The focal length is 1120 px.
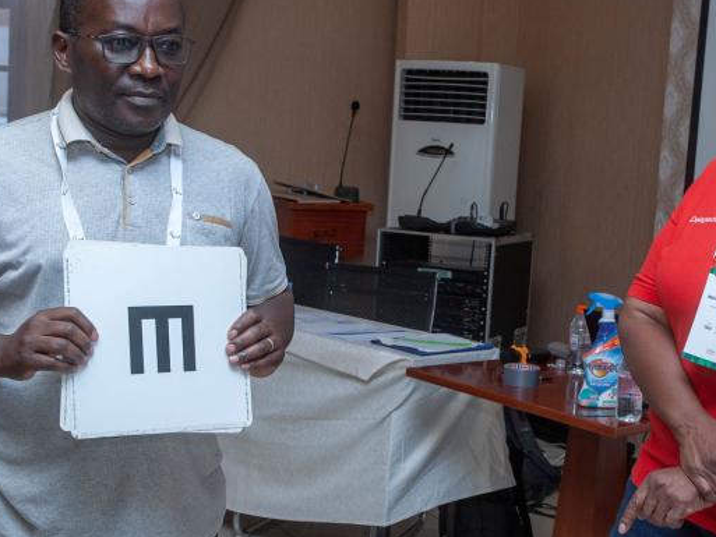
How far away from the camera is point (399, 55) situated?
6013mm

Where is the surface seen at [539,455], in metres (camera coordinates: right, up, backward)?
(0.67, -0.69, -4.09)

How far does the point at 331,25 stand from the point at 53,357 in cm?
501

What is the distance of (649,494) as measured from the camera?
5.55ft

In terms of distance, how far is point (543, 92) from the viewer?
6053 millimetres

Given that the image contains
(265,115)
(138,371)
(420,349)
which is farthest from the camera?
(265,115)

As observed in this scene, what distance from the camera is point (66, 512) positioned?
153 cm

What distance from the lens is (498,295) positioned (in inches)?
210

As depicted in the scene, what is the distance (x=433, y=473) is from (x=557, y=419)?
0.82 m

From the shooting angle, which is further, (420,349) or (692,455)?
(420,349)

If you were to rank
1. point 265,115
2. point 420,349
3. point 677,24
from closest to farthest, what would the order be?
point 420,349 → point 677,24 → point 265,115

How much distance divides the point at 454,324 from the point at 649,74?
1.53 meters

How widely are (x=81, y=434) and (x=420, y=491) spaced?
224cm

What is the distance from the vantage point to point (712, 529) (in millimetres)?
1697

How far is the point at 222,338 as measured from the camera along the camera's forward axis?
156cm

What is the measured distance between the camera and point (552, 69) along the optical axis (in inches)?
236

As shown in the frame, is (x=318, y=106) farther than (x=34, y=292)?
Yes

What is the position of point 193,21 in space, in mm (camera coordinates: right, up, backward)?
(-827, 1244, -5685)

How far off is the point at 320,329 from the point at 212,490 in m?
2.14

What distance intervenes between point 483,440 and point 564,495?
61cm

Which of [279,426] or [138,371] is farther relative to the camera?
[279,426]

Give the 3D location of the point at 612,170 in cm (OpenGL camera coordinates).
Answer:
(128, 49, -559)

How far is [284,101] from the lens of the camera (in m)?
6.12
